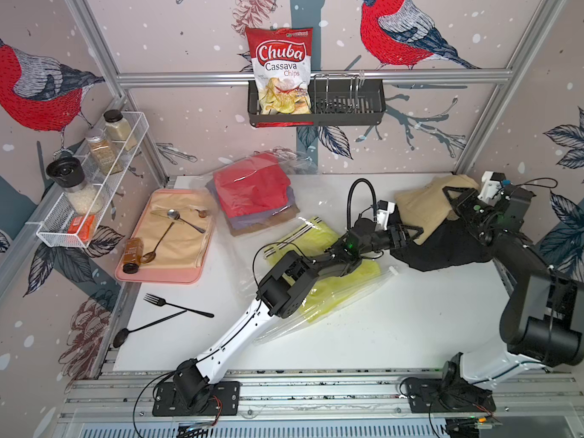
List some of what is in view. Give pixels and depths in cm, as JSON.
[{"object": "black trousers", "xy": [450, 245], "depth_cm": 95.6}, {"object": "black wire basket", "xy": [337, 100], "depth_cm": 109.4}, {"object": "tan cloth on tray", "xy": [177, 227], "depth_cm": 107.8}, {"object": "pink tray", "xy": [171, 243], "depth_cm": 103.3}, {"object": "red folded garment", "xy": [255, 184], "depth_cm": 107.6}, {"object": "metal spoon on tray", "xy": [176, 216], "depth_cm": 109.5}]
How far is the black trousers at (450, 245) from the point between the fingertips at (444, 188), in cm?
19.0
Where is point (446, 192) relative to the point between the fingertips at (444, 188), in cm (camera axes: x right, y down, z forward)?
-0.7, 1.3, -2.1
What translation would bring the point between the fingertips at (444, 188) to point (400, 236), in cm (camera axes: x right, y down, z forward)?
-13.2, 13.7, -1.8
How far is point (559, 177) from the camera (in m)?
0.657
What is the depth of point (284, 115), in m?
0.893
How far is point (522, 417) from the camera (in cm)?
75.8
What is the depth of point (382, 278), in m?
0.910
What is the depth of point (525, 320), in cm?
46.6
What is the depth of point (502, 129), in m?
1.022
